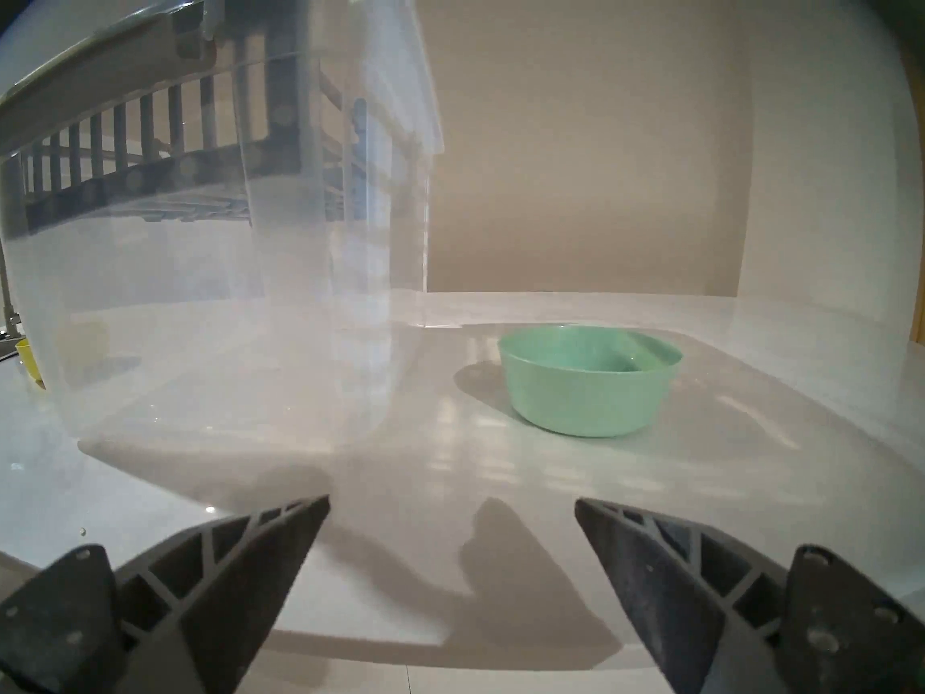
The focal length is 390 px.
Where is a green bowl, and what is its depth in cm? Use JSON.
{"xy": [588, 383], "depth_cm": 20.7}
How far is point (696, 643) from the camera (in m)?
0.06
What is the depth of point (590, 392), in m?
0.21
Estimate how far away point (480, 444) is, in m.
0.23
